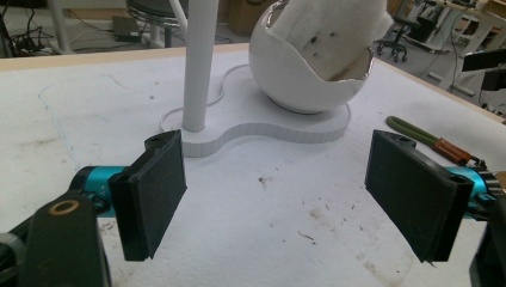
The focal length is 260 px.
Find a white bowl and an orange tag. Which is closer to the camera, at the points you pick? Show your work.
White bowl: at (308, 95), depth ≈ 25.7 cm
Orange tag: at (450, 151), depth ≈ 31.6 cm
Compare the depths: 25.7 < 31.6
Closer to the camera: white bowl
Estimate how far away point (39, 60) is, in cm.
30.6
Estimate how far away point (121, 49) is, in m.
1.81
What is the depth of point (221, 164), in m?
0.23
